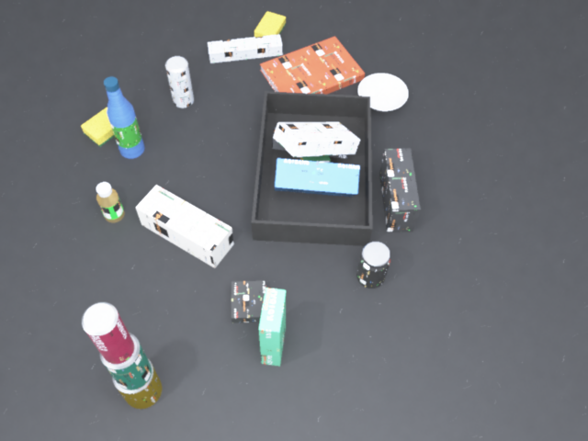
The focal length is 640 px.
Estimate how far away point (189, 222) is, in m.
1.381
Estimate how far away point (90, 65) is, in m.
1.720
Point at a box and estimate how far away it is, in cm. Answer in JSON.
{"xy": [316, 177], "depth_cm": 140.8}
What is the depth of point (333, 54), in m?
1.726
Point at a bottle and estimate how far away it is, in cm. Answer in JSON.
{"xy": [109, 203], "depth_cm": 140.2}
